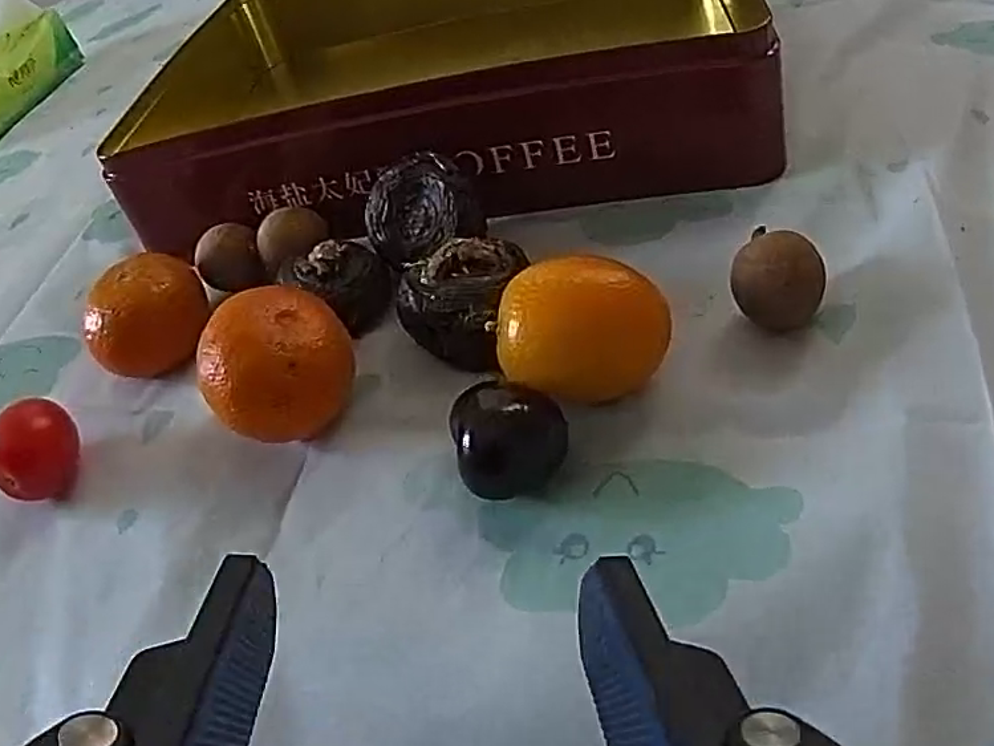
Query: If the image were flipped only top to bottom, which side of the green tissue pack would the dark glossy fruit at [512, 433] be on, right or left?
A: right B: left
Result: A
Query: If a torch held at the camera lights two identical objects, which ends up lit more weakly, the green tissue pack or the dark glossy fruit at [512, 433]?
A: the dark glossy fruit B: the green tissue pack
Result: B
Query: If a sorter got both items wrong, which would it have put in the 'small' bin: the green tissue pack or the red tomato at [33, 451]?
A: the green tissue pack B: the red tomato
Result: A
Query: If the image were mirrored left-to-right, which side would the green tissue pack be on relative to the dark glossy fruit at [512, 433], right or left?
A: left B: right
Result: B
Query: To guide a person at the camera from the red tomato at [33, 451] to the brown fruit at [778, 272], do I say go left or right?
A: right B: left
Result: A
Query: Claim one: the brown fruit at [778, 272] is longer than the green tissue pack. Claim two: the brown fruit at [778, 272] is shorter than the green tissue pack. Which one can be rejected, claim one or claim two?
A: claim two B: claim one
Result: B
